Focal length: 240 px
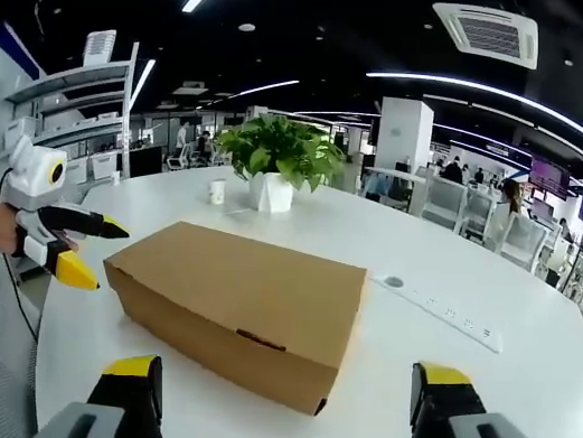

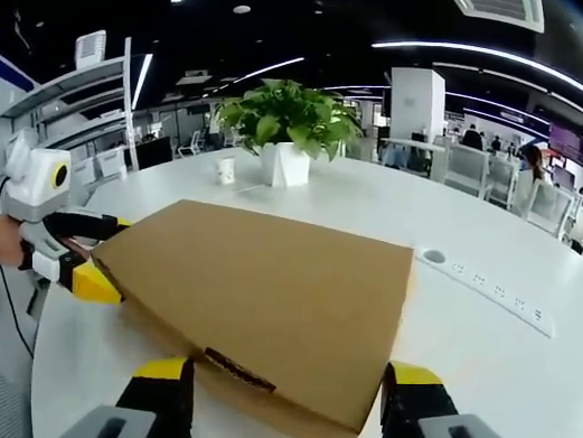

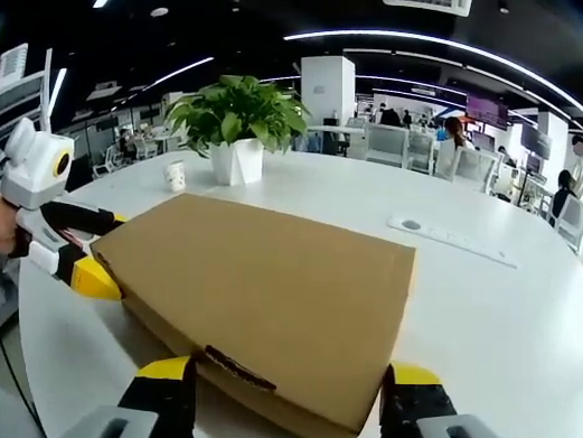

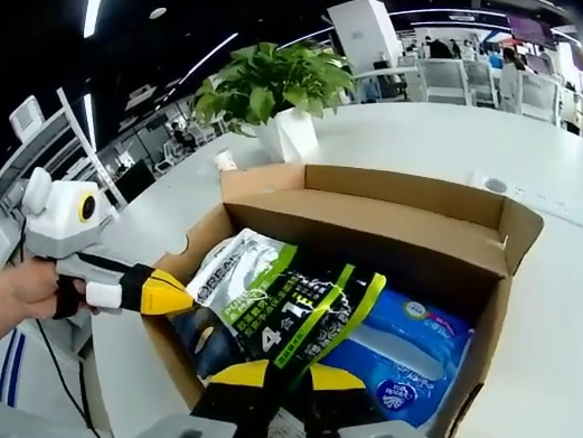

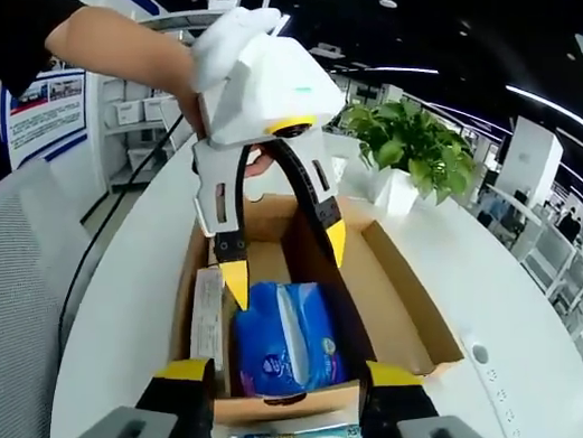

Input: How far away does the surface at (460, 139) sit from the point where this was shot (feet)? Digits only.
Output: 1.5
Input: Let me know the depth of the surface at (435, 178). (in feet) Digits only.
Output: 1.6
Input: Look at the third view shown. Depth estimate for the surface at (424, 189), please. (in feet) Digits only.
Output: 2.1
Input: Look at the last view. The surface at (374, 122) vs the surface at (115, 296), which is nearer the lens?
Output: surface at (115, 296)
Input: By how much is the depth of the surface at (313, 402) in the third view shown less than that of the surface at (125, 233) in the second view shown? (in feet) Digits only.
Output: 0.4
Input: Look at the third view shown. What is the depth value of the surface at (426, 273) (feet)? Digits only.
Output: 0.9
